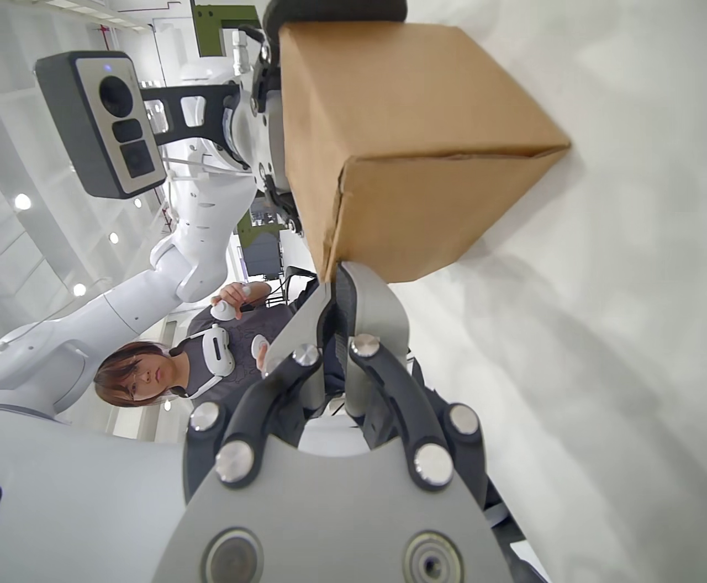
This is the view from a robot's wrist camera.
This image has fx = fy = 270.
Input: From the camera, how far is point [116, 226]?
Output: The camera is separated from point [116, 226] by 536.9 cm.
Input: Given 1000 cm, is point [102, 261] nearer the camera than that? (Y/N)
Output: Y.
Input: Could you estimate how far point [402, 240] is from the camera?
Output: Relative to the camera, point [402, 240] sits at a depth of 10.9 cm.
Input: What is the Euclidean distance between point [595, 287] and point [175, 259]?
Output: The straight-line distance between point [595, 287] and point [175, 259] is 50.2 cm.
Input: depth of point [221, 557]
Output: In this image, the depth of point [221, 557] is roughly 4.4 cm.
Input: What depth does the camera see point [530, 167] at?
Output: Seen from the camera, point [530, 167] lies at a depth of 8.1 cm.
